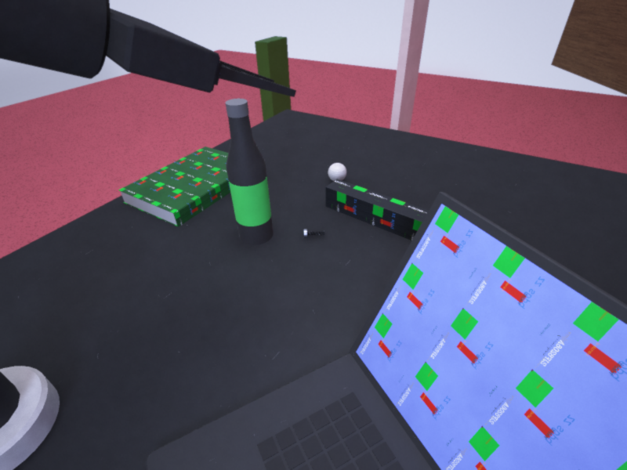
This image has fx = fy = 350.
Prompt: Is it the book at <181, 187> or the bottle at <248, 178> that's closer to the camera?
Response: bottle

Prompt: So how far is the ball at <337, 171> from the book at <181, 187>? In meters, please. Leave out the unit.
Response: 0.317

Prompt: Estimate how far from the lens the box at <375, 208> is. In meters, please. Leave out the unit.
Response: 0.621

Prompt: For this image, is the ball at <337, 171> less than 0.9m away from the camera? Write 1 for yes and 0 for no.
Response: 1

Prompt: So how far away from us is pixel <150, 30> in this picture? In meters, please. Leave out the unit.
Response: 0.221

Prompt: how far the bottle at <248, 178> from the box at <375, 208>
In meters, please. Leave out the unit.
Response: 0.228

